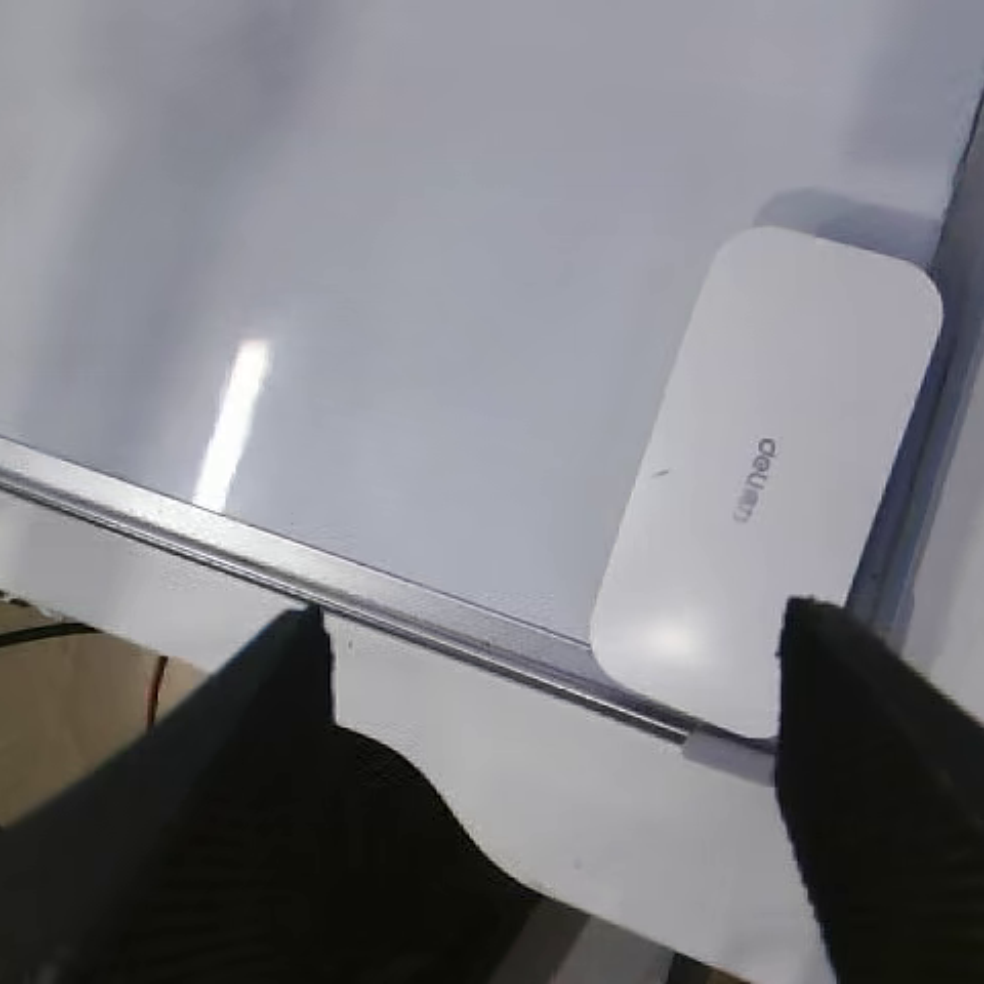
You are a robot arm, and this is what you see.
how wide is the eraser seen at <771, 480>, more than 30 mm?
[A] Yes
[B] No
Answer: [A]
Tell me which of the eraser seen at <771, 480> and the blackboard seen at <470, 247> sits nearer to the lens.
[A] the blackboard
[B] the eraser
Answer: [B]
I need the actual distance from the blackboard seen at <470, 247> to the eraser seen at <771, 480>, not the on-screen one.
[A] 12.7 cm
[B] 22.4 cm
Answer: [A]
